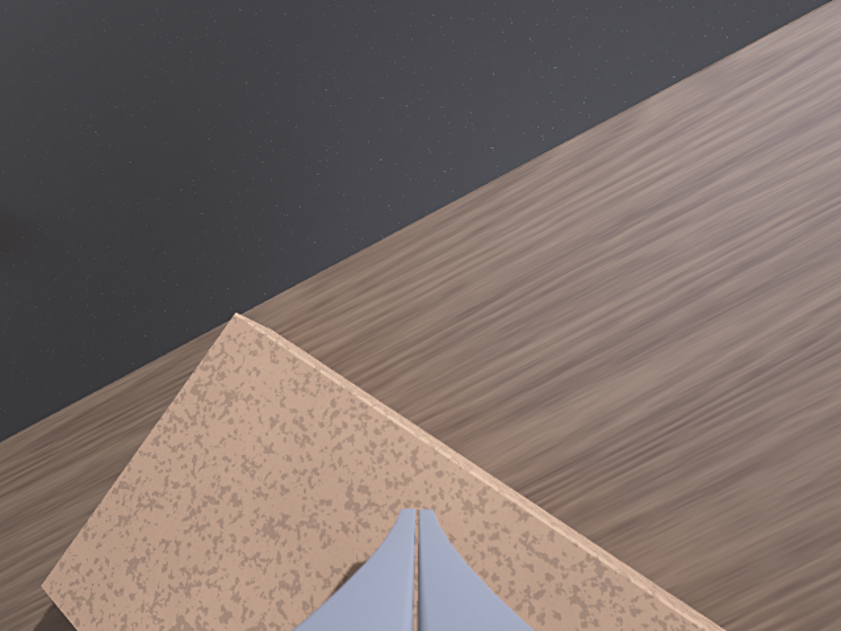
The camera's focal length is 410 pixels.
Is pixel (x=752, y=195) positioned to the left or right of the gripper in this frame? right
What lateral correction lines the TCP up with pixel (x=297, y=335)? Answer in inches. 1.9 in to the left
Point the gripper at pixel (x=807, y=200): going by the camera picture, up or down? up
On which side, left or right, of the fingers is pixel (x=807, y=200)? right
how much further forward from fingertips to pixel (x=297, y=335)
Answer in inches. 2.8 in
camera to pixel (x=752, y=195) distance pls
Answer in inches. 5.9 in
